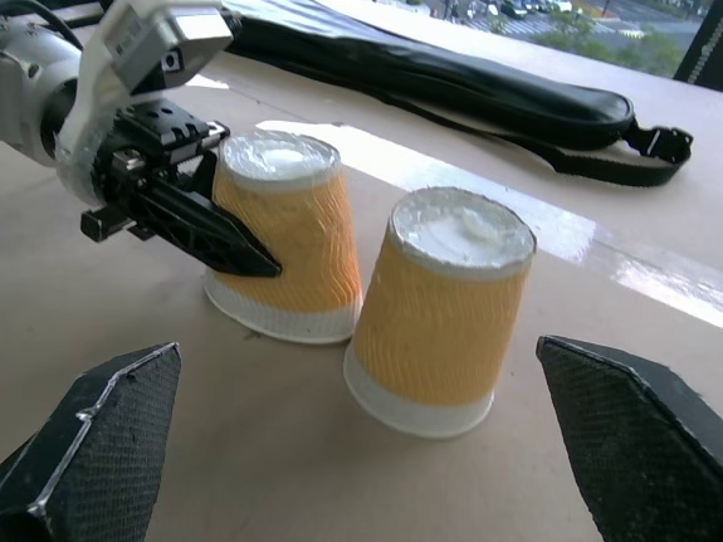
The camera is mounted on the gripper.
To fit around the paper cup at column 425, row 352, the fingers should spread 2.2 in.
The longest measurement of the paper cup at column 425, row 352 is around 3.9 in.
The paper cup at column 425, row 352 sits 7.4 in from the camera.
